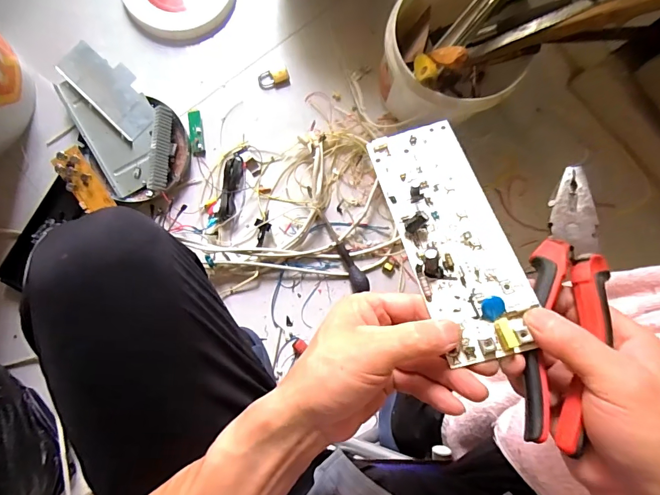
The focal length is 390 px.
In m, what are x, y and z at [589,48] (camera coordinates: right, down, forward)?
(0.480, -0.373, 0.794)

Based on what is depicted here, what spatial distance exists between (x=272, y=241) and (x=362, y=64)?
15.62 inches

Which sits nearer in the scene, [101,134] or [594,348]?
[594,348]

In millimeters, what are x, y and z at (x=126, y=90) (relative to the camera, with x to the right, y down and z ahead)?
(-382, -294, 703)

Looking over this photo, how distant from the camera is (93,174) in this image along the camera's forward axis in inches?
26.40

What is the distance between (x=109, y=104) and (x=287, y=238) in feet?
1.397

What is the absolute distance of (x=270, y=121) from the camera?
0.752m

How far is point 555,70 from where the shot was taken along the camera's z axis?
2.657 ft

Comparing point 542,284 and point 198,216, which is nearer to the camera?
point 542,284

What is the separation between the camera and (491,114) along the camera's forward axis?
833mm

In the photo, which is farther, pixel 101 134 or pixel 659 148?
pixel 659 148

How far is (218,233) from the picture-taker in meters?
0.717

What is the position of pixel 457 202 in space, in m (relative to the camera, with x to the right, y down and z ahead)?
(0.097, -0.035, 0.317)

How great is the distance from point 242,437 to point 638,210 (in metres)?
0.896

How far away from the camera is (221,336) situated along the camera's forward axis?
0.325 meters

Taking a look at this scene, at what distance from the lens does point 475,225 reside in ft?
1.009

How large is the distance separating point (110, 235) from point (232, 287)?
45.2cm

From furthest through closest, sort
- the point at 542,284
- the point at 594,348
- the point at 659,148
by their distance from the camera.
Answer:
1. the point at 659,148
2. the point at 542,284
3. the point at 594,348

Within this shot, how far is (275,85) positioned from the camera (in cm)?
75.9

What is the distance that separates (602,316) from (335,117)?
606 mm

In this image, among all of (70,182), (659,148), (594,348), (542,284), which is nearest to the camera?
(594,348)

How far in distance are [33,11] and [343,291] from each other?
0.763m

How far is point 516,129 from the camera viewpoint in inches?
31.34
